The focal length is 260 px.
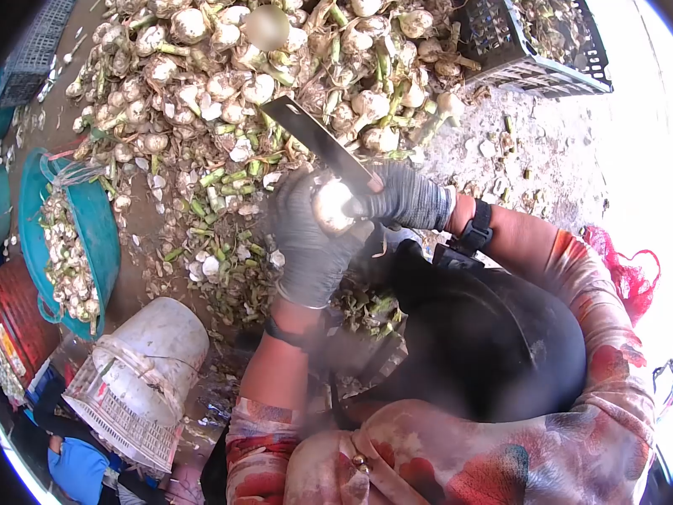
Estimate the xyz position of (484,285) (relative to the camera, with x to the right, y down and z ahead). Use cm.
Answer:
(12.7, 2.8, 19.6)

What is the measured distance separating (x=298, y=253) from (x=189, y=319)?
462 millimetres

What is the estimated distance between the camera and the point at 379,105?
35.5cm

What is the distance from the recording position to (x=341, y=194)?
0.936 feet

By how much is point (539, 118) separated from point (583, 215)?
1.145 feet

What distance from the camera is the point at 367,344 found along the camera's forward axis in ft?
2.093

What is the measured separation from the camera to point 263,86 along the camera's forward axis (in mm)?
324

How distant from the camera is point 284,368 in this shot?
11.27 inches

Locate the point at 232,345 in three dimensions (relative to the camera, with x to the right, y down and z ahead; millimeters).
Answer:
(-285, 253, 634)

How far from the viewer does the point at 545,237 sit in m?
0.228

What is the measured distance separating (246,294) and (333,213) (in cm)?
35.0

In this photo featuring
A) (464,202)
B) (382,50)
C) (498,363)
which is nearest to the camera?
(498,363)

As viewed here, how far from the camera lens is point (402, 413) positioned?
0.177 m

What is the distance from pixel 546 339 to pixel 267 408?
28.7cm

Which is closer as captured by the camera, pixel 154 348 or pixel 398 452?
pixel 398 452

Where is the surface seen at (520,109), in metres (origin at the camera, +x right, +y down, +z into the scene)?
(0.421, -0.335, 0.415)

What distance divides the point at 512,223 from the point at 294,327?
28.2 centimetres

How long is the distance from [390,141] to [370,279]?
281mm

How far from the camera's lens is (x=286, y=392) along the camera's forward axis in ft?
0.948

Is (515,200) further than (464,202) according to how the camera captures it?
Yes

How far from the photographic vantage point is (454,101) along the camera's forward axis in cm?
37.9

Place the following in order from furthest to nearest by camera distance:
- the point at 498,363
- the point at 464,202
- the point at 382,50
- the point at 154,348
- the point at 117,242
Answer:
the point at 117,242 → the point at 154,348 → the point at 382,50 → the point at 464,202 → the point at 498,363

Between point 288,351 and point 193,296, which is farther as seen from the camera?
point 193,296
